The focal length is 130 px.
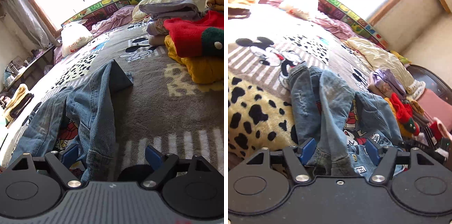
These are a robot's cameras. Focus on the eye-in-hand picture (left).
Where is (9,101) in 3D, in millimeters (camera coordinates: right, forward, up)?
(-672, 642, 75)

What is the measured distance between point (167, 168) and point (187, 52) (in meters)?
0.193

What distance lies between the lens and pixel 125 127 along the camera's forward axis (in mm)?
225

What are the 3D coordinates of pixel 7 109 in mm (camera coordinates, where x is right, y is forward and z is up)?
(-680, 635, 24)

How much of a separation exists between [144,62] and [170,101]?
193 mm

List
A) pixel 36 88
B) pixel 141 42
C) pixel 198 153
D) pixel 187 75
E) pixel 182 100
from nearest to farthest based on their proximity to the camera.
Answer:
pixel 198 153, pixel 182 100, pixel 187 75, pixel 141 42, pixel 36 88

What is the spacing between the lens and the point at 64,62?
0.968 meters

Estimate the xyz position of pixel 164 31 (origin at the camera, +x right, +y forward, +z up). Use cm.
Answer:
(17.0, 33.1, 26.2)

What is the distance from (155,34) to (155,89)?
24.9 centimetres

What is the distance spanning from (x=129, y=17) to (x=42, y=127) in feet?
4.323

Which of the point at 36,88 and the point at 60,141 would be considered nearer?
the point at 60,141

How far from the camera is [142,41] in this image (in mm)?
491

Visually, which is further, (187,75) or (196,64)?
(187,75)

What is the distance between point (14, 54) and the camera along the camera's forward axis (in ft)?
5.325

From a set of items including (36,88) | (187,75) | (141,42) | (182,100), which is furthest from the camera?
(36,88)

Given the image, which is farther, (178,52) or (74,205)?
(178,52)

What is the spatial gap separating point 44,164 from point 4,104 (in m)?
1.607

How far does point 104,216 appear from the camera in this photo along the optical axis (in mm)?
35

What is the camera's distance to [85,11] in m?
1.322

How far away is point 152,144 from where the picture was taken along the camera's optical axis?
7.10 inches

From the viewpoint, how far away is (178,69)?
0.846 ft

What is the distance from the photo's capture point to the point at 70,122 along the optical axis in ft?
0.924

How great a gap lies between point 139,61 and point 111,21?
3.566ft
